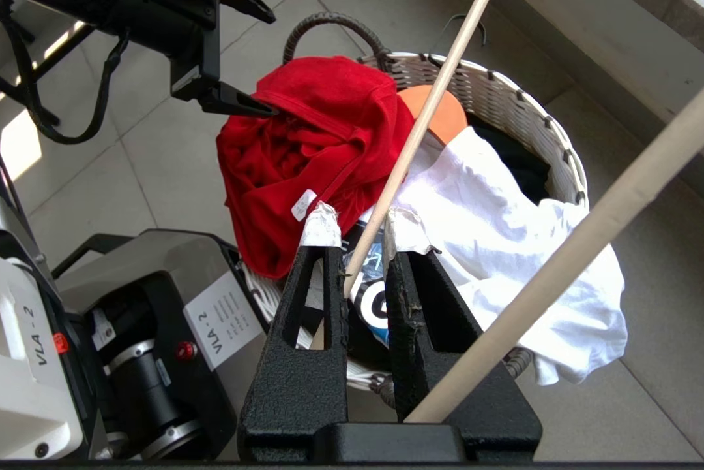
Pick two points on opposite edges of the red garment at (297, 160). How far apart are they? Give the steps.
Physical span ≈ 21.5 cm
Opposite edges: (233, 225), (385, 74)
Apparent span = sqrt((385 - 233)^2 + (225 - 74)^2) = 214 px
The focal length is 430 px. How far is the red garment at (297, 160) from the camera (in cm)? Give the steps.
Depth = focal length * physical span / apparent span = 430 * 21.5 / 214 = 43.2 cm
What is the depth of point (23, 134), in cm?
125.8
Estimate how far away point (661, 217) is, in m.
0.624
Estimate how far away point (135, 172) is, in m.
1.054
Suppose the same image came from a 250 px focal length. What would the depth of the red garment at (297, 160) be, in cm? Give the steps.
Depth = focal length * physical span / apparent span = 250 * 21.5 / 214 = 25.1 cm
